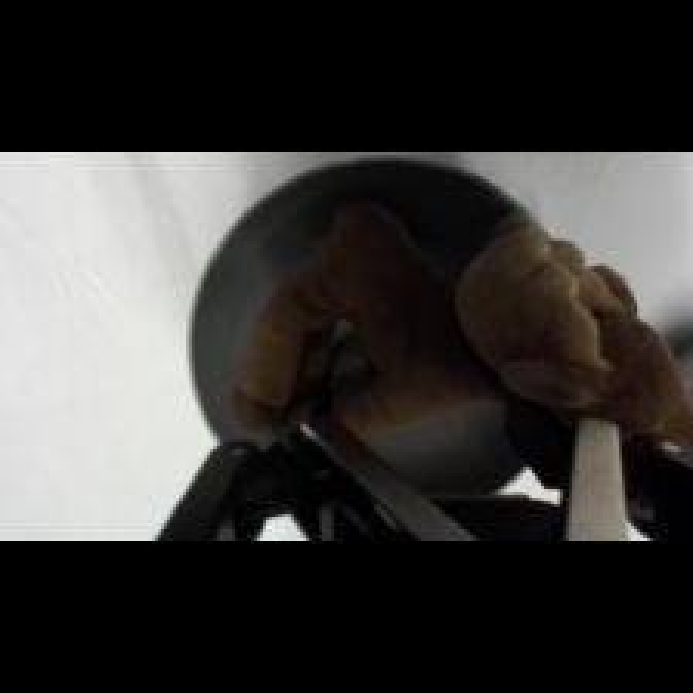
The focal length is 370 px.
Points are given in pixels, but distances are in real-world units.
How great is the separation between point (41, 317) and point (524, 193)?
292mm

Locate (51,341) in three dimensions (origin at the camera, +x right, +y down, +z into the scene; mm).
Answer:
(-185, -6, 233)

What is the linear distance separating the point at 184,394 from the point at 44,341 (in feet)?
0.296

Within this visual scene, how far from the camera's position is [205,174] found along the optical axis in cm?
20.4

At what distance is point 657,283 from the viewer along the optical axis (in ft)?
0.701

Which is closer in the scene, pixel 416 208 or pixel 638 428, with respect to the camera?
pixel 638 428

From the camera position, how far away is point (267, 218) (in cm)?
17.8

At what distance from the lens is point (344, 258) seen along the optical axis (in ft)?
0.436

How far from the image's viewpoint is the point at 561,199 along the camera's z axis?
0.667 ft

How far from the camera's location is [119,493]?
0.264 metres

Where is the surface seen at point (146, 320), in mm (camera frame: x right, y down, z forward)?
(-122, -19, 228)

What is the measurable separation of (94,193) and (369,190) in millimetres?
155

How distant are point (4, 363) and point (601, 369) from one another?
0.319 metres

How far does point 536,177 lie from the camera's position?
0.201m

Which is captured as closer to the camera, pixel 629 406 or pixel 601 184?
pixel 629 406

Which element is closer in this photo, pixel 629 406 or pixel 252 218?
pixel 629 406

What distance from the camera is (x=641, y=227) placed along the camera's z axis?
0.675ft
